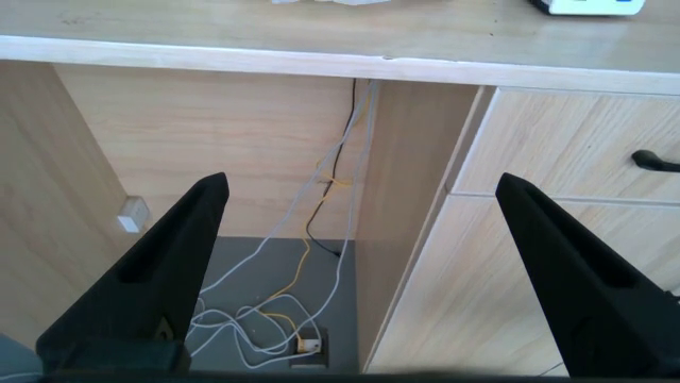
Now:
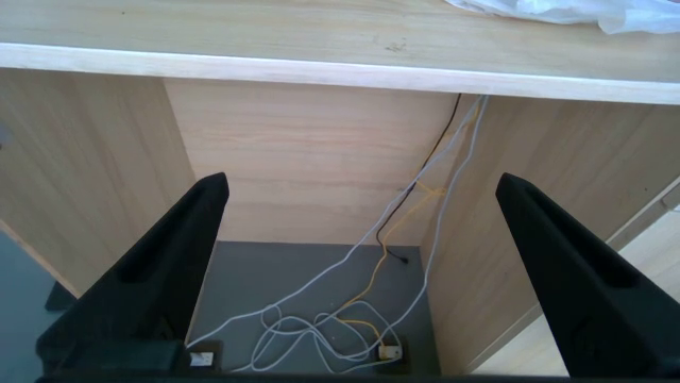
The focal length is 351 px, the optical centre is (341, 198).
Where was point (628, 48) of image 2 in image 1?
[343, 21]
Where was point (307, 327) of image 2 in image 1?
[228, 320]
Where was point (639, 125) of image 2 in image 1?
[435, 106]
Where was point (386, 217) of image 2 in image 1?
[312, 210]
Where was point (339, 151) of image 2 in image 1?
[247, 143]
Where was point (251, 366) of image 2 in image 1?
hidden
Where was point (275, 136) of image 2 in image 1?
[180, 128]
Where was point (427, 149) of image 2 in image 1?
[336, 140]
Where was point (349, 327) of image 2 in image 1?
[270, 320]
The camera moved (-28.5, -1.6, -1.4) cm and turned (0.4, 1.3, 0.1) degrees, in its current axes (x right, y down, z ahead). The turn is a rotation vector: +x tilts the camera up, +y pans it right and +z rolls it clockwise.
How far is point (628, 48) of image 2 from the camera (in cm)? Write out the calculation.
Same point in image 1: (343, 21)
Lens distortion: small
Corrected for the turn = (343, 21) rotated by (-0.4, -1.3, -0.1) degrees = (335, 24)
Shift in x = 335 − 628 = -293 px
Pixels from centre = 335 − 341 = -6 px
Depth = (focal length × move right − pixels from centre × move ahead) ÷ shift = (351 × (-28.5) − (-6) × (-1.4)) ÷ (-293) = (-10003.5 − 8.4) ÷ (-293) = -10011.9 ÷ (-293) = 34.2 cm
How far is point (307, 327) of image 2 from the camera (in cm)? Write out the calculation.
Same point in image 1: (228, 320)
Lens distortion: small
Corrected for the turn = (228, 320) rotated by (-0.4, -1.3, -0.1) degrees = (219, 324)
Shift in x = 219 − 307 = -88 px
Pixels from centre = 219 − 341 = -122 px
Depth = (focal length × move right − pixels from centre × move ahead) ÷ shift = (351 × (-28.5) − (-122) × (-1.4)) ÷ (-88) = (-10003.5 − 170.8) ÷ (-88) = -10174.3 ÷ (-88) = 115.6 cm
